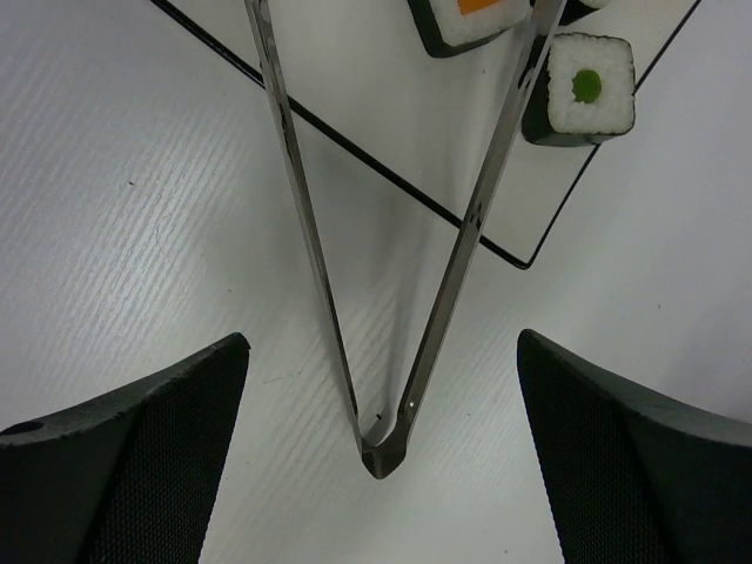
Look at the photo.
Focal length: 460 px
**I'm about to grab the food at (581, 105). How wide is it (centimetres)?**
Close to 4.4cm.

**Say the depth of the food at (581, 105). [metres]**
Close to 0.196m.

